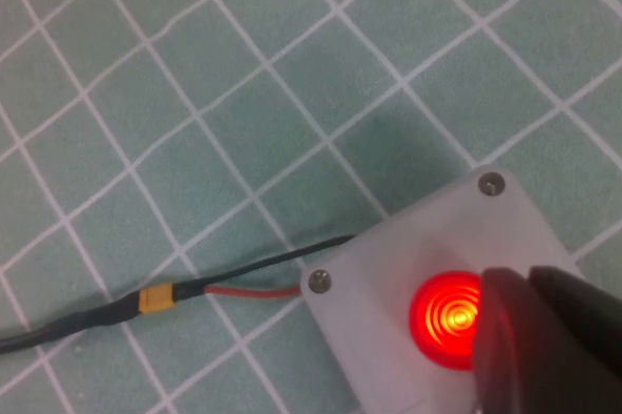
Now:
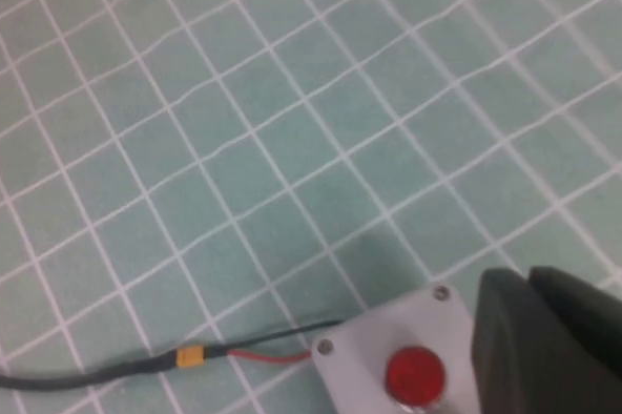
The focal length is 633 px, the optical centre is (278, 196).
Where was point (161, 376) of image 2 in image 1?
[124, 327]
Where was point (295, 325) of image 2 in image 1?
[291, 246]
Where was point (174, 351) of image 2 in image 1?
[137, 293]
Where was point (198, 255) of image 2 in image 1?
[156, 166]
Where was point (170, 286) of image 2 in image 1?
[125, 210]
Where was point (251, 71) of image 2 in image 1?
out of view
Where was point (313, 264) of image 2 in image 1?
[308, 162]
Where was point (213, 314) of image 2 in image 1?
[182, 241]
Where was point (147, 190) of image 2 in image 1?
[85, 88]
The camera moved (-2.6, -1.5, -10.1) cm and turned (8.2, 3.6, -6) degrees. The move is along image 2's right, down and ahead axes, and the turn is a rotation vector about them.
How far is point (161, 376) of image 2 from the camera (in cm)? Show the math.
Same point in image 1: (124, 327)
Lens distortion: small
Without the rotation = (124, 327) rotated by (-8.2, -3.6, 6) degrees = (55, 408)
Parallax in x = 55 - 161 = -106 px
Pixels from centre = 55 - 278 = -223 px
Depth = (focal length × move right - pixels from centre × move ahead) / parallax = (633 × (-2.6) - (-223) × (-10.1)) / (-106) = (-1645.8 - 2252.3) / (-106) = -3898.1 / (-106) = 36.8 cm
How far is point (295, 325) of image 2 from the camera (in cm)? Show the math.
Same point in image 1: (291, 246)
Lens distortion: small
Without the rotation = (291, 246) rotated by (-8.2, -3.6, 6) degrees = (241, 338)
Parallax in x = 241 - 295 = -54 px
Pixels from centre = 241 - 278 = -37 px
Depth = (focal length × move right - pixels from centre × move ahead) / parallax = (633 × (-2.6) - (-37) × (-10.1)) / (-54) = (-1645.8 - 373.7) / (-54) = -2019.5 / (-54) = 37.4 cm
